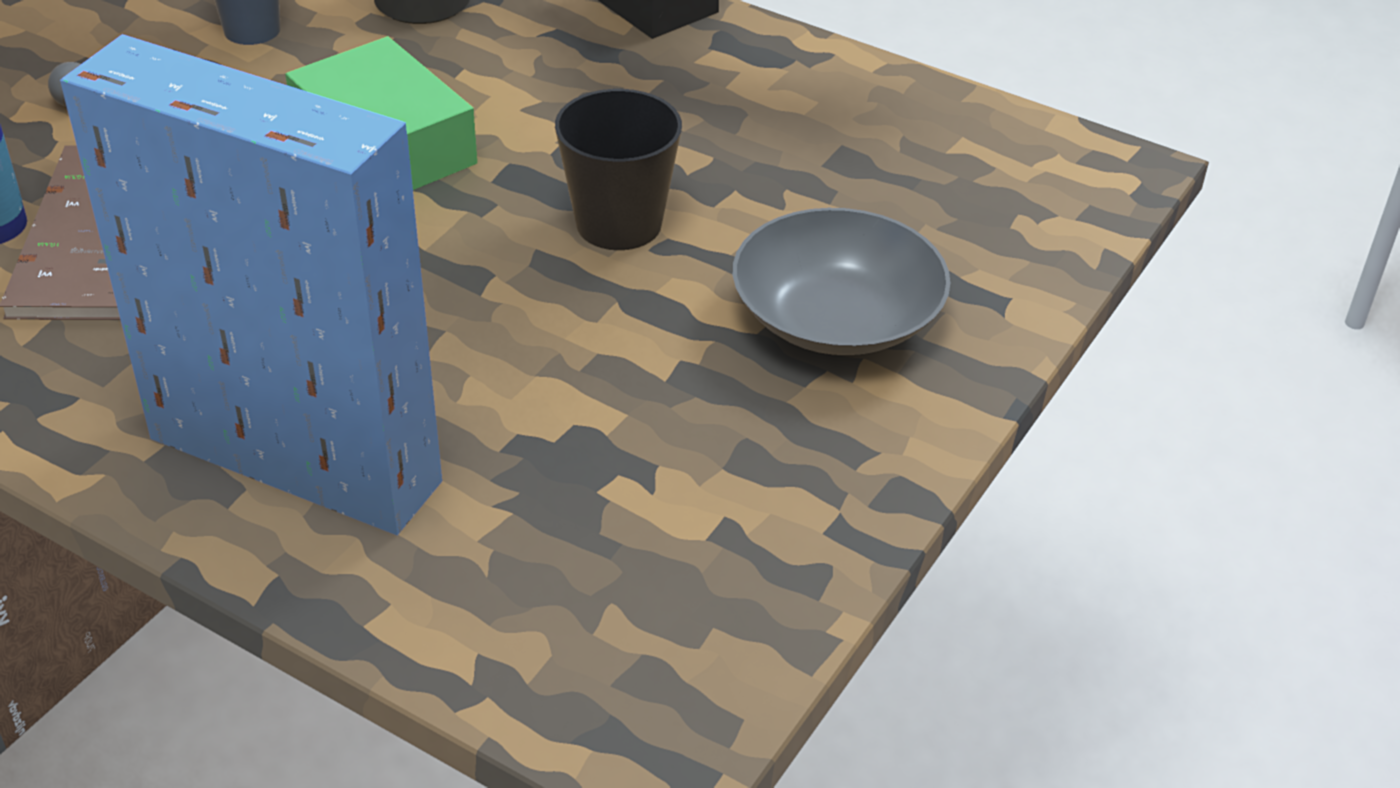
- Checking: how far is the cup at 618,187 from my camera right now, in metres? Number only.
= 1.27
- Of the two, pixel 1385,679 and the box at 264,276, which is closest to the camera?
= box at 264,276
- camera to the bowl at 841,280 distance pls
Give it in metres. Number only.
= 1.30
